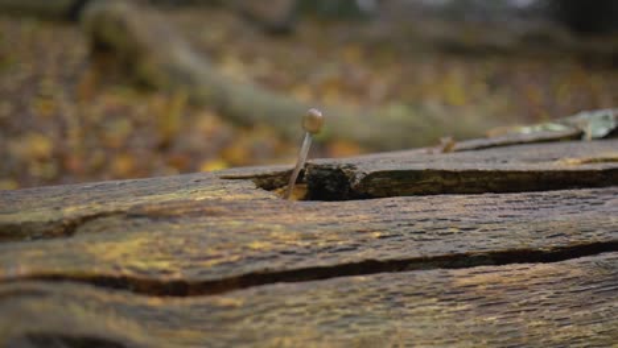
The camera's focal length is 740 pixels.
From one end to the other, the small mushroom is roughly 1.5 inches.
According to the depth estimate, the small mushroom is 12.2 inches from the camera.
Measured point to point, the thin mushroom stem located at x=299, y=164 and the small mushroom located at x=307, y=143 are 0.4 inches apart.
